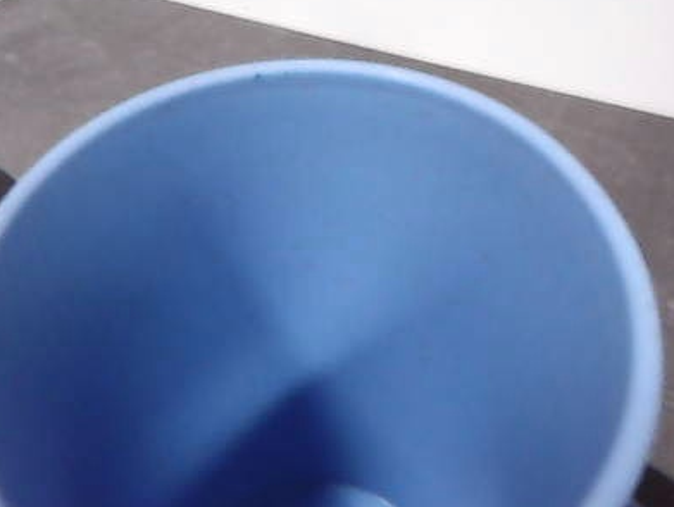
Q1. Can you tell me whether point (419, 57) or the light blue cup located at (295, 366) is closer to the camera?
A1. The closer one is the light blue cup located at (295, 366).

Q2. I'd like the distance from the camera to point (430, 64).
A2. Point (430, 64) sits about 866 mm away.

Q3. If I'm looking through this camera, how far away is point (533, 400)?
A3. Approximately 104 mm.

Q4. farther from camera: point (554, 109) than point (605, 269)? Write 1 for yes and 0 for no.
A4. 1

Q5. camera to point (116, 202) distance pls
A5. Approximately 104 mm.

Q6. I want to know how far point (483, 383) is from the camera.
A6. Around 119 mm.

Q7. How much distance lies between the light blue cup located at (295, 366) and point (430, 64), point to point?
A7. Approximately 768 mm.

